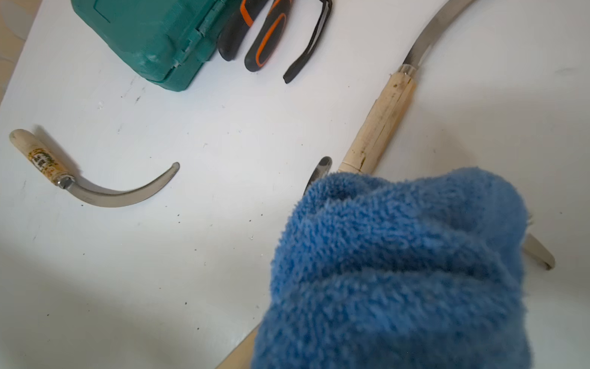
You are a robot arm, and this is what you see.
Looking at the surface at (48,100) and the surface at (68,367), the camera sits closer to the surface at (68,367).
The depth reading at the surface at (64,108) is 0.375 meters.
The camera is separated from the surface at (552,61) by 0.171 meters.
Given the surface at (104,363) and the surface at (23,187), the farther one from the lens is the surface at (23,187).
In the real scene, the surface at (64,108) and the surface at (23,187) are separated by 0.116 meters, point to point.
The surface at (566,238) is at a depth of 0.149 meters.
